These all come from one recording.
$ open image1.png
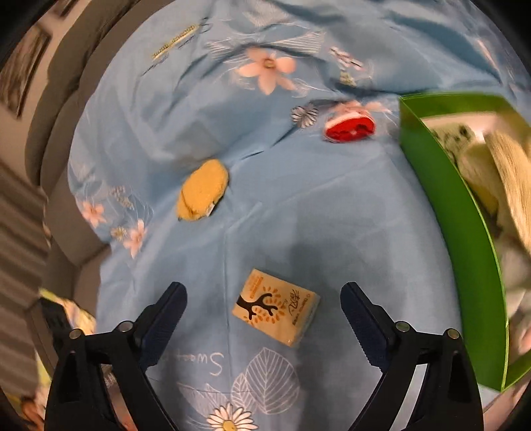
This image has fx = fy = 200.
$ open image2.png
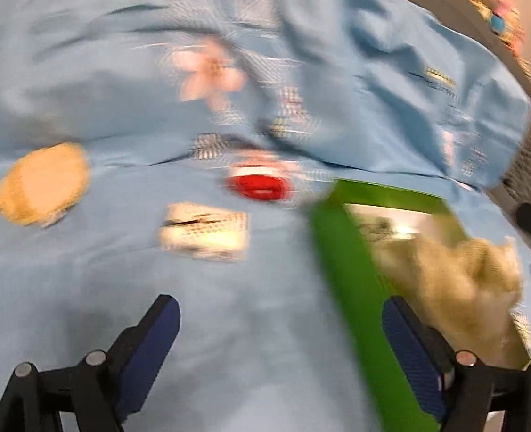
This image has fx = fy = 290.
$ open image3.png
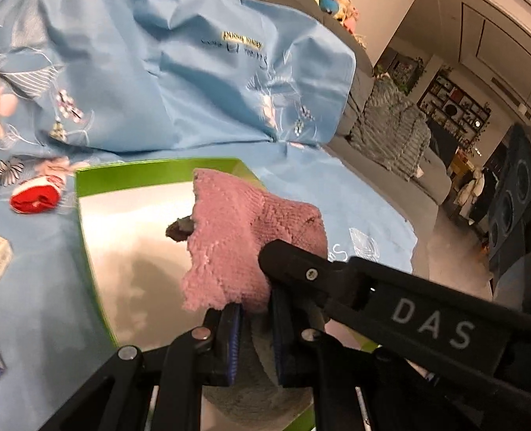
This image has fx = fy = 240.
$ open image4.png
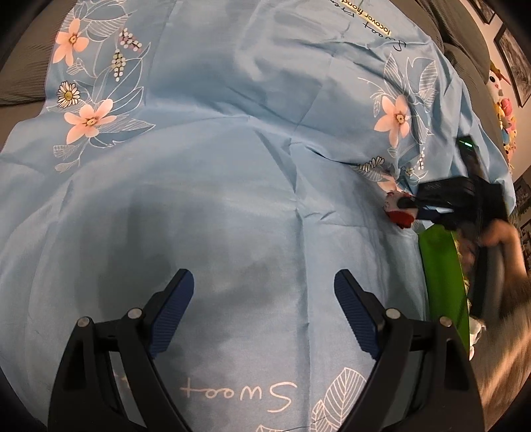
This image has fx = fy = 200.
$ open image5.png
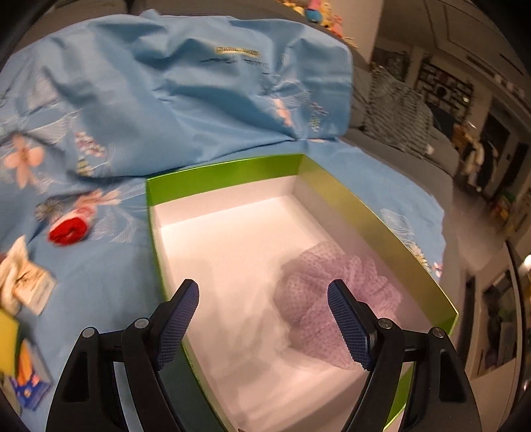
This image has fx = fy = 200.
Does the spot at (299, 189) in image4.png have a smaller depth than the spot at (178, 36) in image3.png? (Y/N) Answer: Y.
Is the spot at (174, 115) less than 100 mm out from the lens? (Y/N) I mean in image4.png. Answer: N.
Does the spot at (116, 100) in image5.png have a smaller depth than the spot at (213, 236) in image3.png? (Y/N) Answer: N.
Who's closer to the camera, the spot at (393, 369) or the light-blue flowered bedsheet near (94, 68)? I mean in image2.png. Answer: The spot at (393, 369).
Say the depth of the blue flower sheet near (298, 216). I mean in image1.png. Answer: 237 mm.
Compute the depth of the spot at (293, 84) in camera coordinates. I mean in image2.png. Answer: 360 mm.
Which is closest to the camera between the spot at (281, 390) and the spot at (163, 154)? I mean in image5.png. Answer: The spot at (281, 390).
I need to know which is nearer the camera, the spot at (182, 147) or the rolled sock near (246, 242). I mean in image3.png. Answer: The rolled sock near (246, 242).
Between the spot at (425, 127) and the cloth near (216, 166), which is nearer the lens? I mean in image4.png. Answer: The cloth near (216, 166).
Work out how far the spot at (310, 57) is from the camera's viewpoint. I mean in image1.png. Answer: 216 mm.
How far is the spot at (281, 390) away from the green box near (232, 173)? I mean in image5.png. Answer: 228 mm.
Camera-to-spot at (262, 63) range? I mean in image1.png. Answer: 235 mm.
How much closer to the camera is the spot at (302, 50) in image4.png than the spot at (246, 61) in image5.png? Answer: 87 mm.
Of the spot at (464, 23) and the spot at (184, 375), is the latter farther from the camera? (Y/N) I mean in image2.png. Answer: N.
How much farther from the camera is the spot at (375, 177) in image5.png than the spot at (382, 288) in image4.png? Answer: 205 mm.
